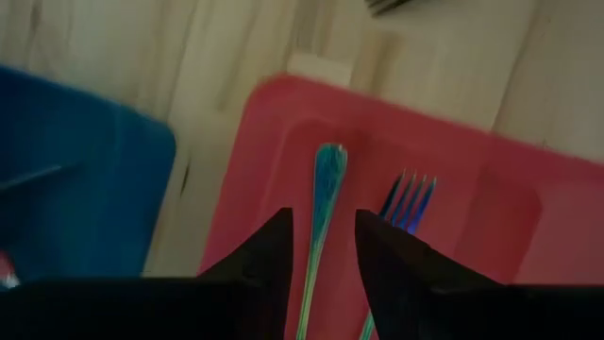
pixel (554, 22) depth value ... 18.1 cm
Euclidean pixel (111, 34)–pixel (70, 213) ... 13.1 cm
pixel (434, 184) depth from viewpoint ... 19.3 cm
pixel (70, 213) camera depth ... 21.9 cm
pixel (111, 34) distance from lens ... 21.1 cm
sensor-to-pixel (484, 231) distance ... 19.2 cm
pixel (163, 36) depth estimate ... 20.7 cm
